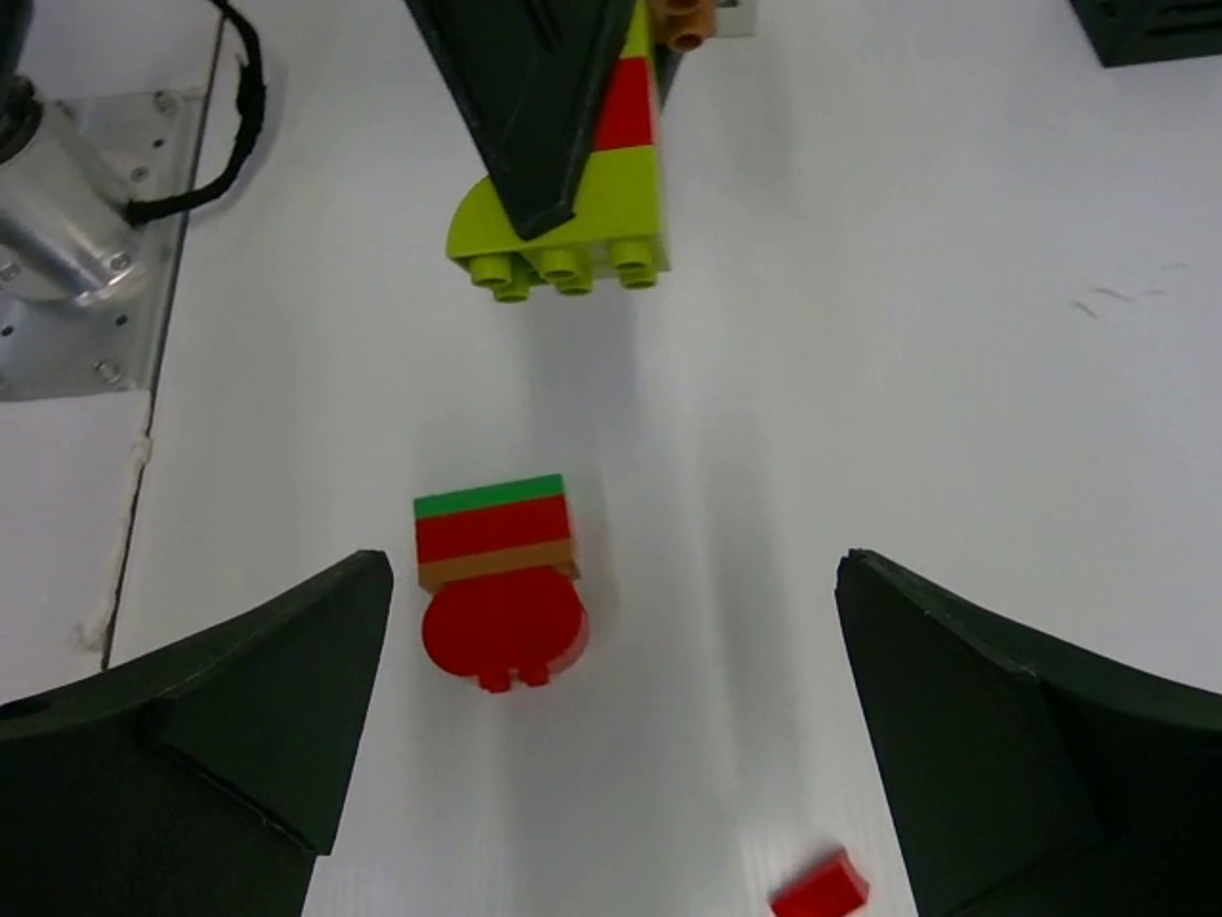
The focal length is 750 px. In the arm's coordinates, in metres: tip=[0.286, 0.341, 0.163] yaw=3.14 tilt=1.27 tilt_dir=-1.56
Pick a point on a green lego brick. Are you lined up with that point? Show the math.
Green lego brick: pixel (548, 486)
Spot straight below the gripper: (638, 691)
Offset right in the picture ≈ -0.034 m
Offset up in the picture ≈ 0.079 m
Picture right, in the arm's axes = (cos(yaw), sin(yaw)) = (cos(3.14), sin(3.14)) = (-1.000, 0.002)
Picture up, in the arm's axes = (-sin(yaw), cos(yaw)) = (-0.002, -1.000)
Move = offset right × picture right + offset up × picture up = -0.034 × (-1.000, 0.002) + 0.079 × (-0.002, -1.000) = (0.034, -0.079) m
Target = tip + move = (0.286, 0.341) + (0.034, -0.079) = (0.320, 0.262) m
Distance to move = √(0.034² + (-0.079)²) = 0.086 m
Lined up (within 0.02 m)? 0.086 ≥ 0.02, so no
